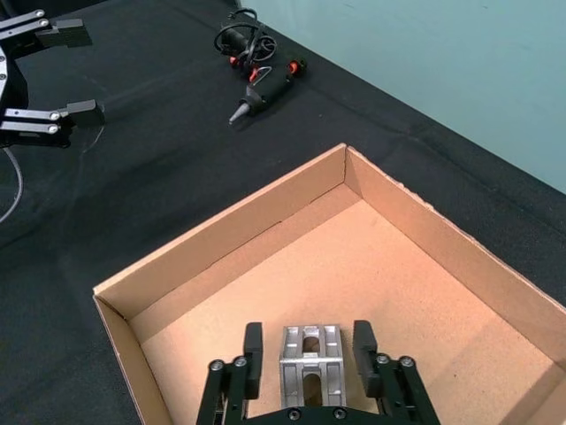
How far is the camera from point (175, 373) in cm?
21.2

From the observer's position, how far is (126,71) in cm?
44.3

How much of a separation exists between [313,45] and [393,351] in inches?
33.62

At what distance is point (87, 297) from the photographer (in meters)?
0.250

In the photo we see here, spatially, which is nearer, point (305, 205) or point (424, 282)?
point (424, 282)

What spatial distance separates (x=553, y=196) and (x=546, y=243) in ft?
0.158

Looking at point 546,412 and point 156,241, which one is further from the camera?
point 156,241

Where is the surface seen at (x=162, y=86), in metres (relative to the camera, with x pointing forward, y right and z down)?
(0.415, -0.143, -0.152)

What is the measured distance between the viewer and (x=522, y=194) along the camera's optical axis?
10.73 inches

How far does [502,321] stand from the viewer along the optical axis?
21.5cm

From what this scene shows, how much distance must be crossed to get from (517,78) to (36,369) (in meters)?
0.660

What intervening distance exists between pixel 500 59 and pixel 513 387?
1.661ft

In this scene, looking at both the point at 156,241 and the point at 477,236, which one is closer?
the point at 477,236

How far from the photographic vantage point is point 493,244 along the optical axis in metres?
0.250

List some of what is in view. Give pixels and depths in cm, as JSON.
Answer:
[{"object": "box", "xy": [221, 239], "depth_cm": 24.6}, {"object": "bright silver angle iron", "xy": [309, 362], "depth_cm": 18.2}]

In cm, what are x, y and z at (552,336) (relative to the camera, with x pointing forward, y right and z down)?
(19.2, 15.0, 6.8)

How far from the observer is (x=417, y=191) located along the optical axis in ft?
0.938

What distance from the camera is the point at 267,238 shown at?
26.7cm
